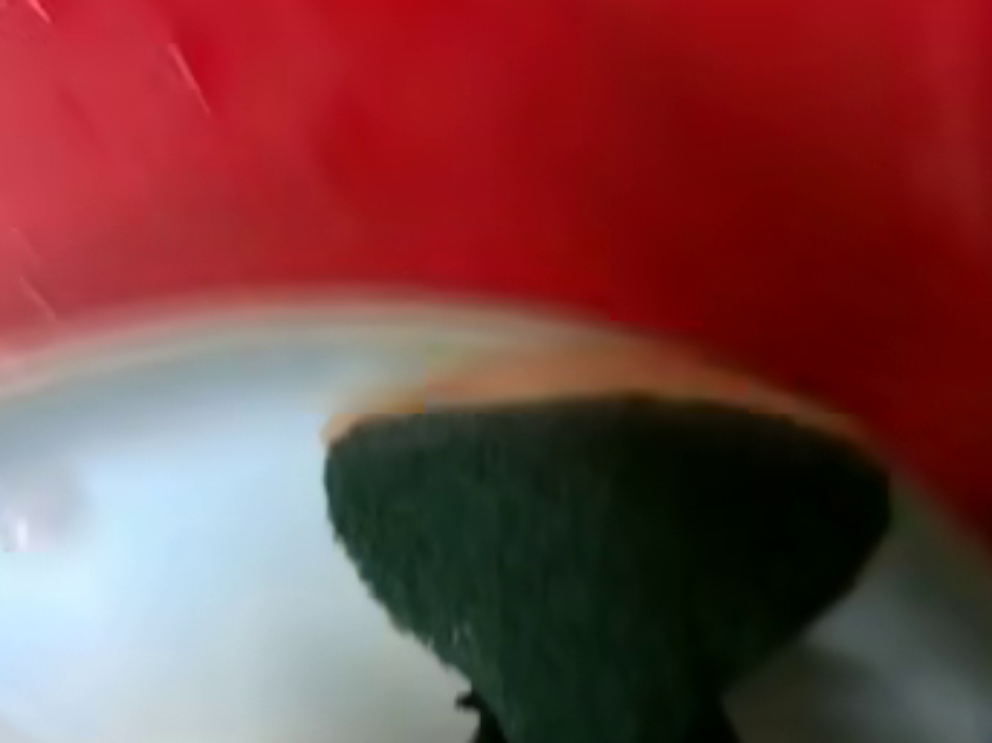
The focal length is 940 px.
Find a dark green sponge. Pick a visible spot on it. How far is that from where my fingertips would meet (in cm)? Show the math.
Where the fingertips would meet: at (603, 713), depth: about 9.5 cm
Dark green sponge: at (605, 542), depth: about 7.4 cm
Ahead = object depth - fingertip depth = 7.4 - 9.5 = -2.1 cm
Right of the fingertips: about 0.0 cm
Down from the fingertips: about -2.1 cm
Distance = sqrt(ahead^2 + right^2 + down^2) = sqrt((-2.1)^2 + 0.0^2 + (-2.1)^2) = 3.0 cm
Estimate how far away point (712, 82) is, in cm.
11.1
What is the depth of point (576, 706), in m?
0.073
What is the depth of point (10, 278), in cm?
9.6
